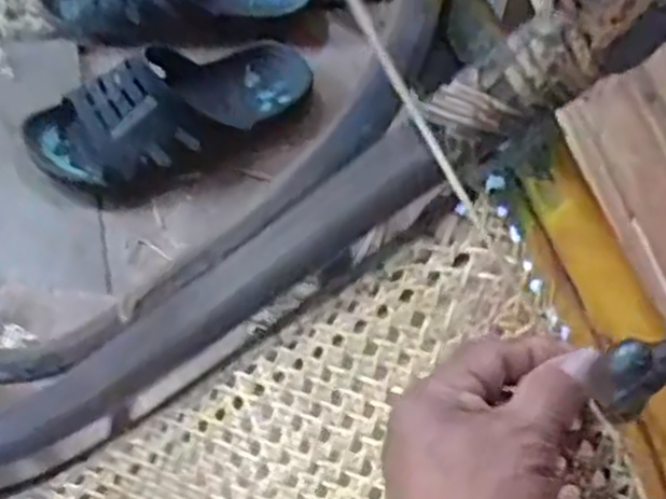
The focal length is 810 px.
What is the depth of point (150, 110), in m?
0.640
